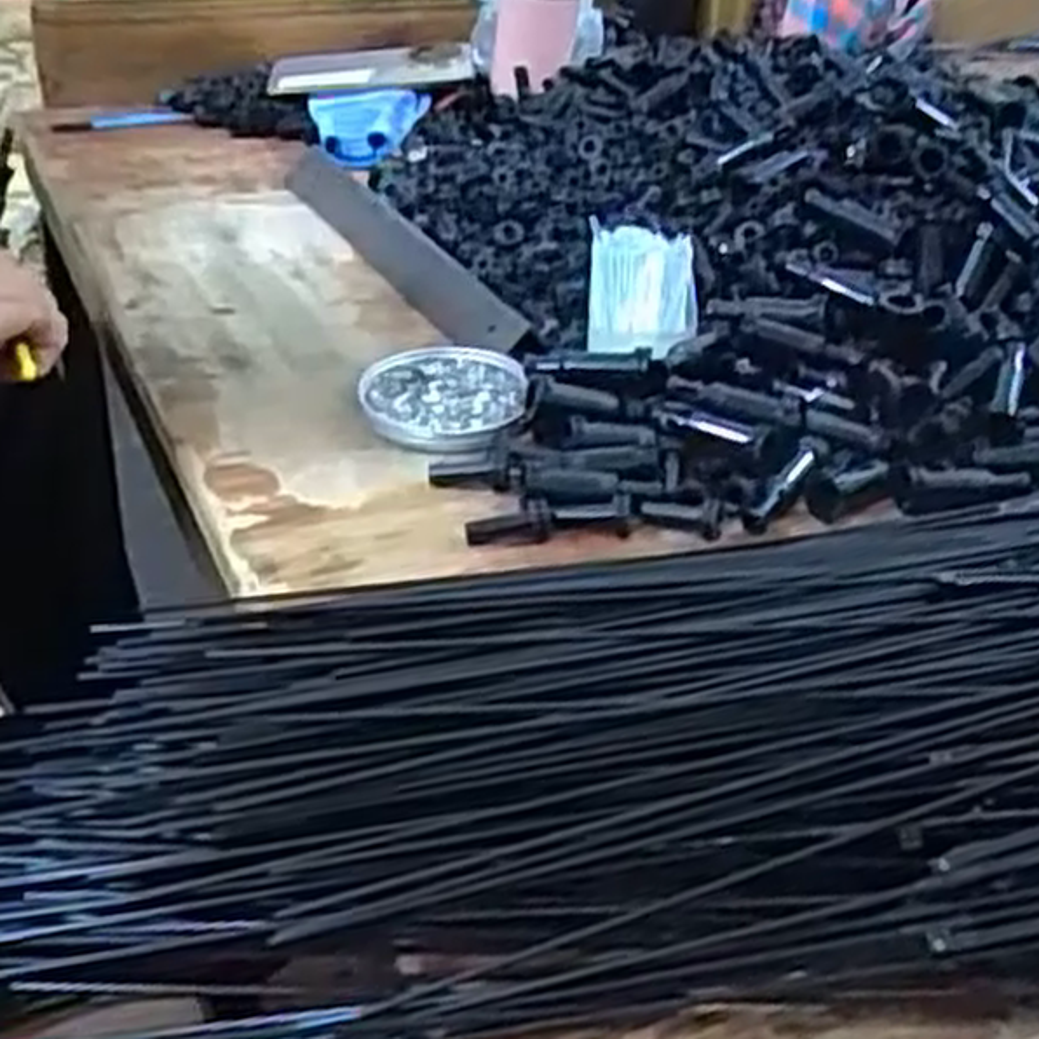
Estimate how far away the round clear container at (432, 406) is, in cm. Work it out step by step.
Opposite edges: (357, 396), (528, 396)
True span ≈ 8.9 cm
Span in pixels = 528 − 357 = 171 px
Focal length ≈ 1340 px
Depth = focal length × true span ÷ span in pixels = 1340 × 8.9 ÷ 171 = 69.7 cm
